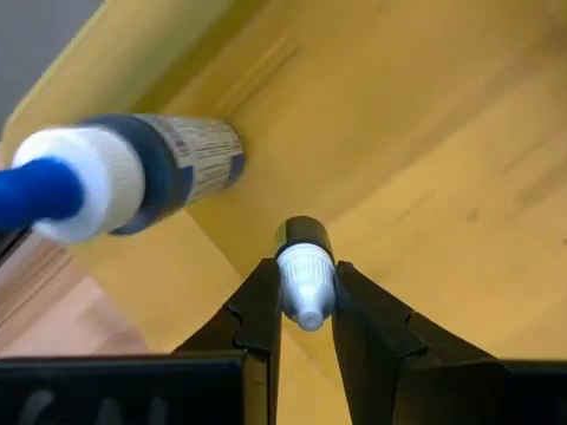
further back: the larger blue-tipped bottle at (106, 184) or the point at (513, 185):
The point at (513, 185).
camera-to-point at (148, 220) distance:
10cm.
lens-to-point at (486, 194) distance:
16cm.
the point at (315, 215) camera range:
17cm.
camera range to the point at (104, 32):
12cm.
